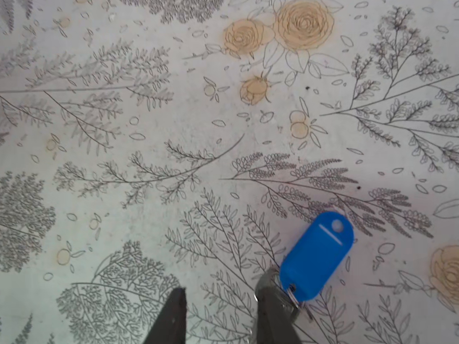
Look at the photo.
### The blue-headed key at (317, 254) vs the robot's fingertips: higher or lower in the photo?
higher

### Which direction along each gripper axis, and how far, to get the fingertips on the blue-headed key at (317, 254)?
2.0 in to the right, then 1.1 in down, then 1.8 in forward

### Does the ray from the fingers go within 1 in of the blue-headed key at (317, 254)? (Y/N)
N

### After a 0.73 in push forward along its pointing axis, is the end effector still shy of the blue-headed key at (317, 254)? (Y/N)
Y

